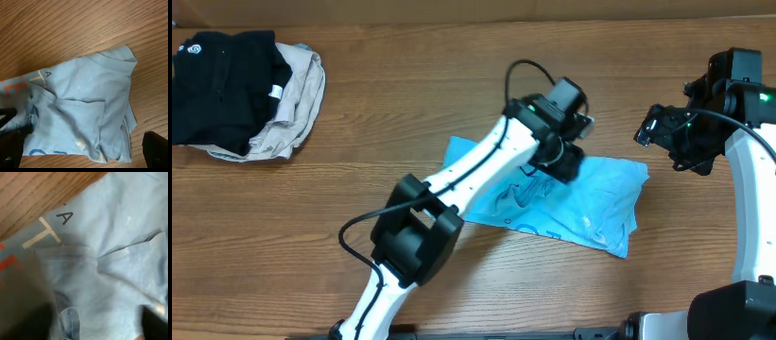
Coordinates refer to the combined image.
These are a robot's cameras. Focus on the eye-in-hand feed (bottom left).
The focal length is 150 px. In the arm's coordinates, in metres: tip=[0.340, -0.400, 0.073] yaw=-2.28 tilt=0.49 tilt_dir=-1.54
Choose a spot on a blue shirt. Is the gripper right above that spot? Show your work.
Blue shirt: pixel (135, 227)
Going straight down, the gripper lands at: (76, 285)
Error right in the image ~ 0.070 m
Error up in the image ~ 0.056 m
Image right, in the arm's axes = (cos(yaw), sin(yaw)) = (cos(-2.28), sin(-2.28)) = (-0.651, -0.759)
Image up, in the arm's axes = (-sin(yaw), cos(yaw)) = (0.759, -0.651)
Move = error right * image right + error up * image up = 0.070 * (-0.651, -0.759) + 0.056 * (0.759, -0.651) = (-0.003, -0.090) m
Target = tip + move = (0.340, -0.400) + (-0.003, -0.090) = (0.337, -0.490) m
Length of the move = sqrt((-0.003)**2 + (-0.090)**2) = 0.090 m
Lined up (within 0.02 m)? 0.090 >= 0.02, so no
